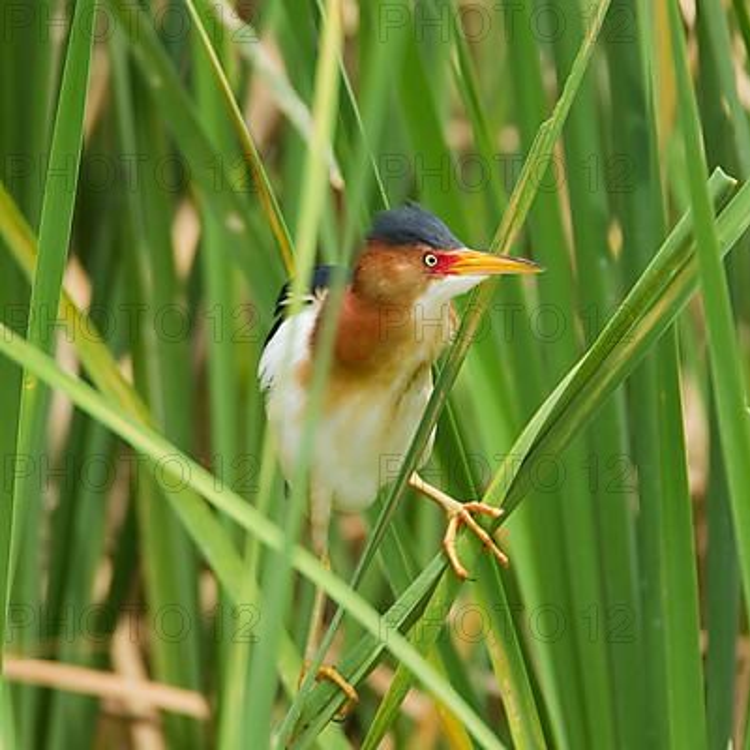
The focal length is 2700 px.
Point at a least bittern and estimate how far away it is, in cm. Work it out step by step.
Position in the image: (372, 372)
Edges: (319, 675), (409, 207)
Size in the image = √((409 - 319)² + (675 - 207)²) = 477 px
Actual size ≈ 21.5 cm
Distance from the camera = focal length · actual size / size in the image = 2700 · 21.5 / 477 = 121.7 cm
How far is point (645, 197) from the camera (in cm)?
106.2
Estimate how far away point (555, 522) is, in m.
1.07
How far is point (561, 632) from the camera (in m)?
1.08
